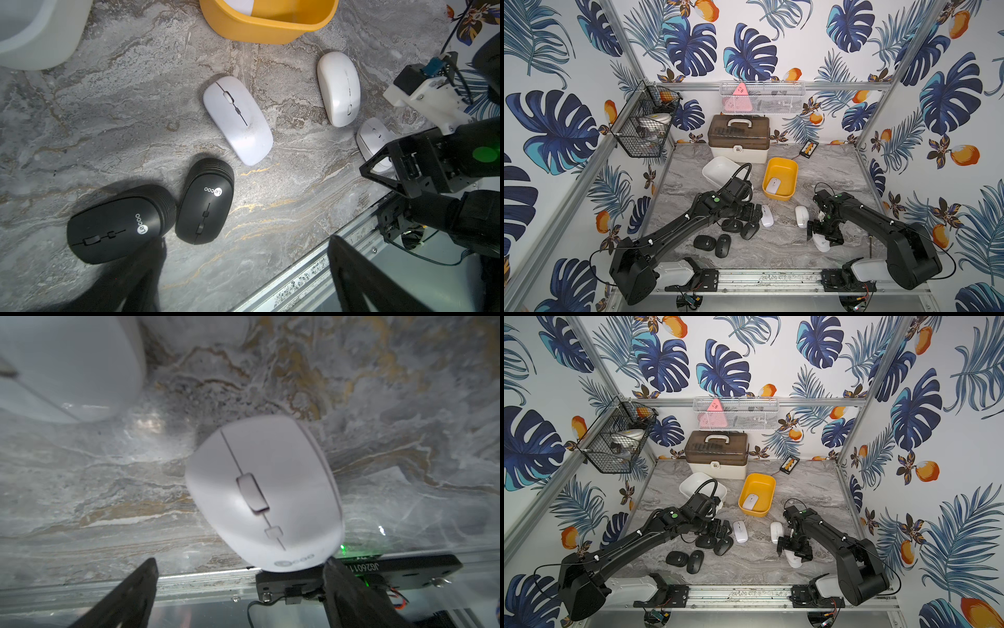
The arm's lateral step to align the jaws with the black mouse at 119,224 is 122 mm left.
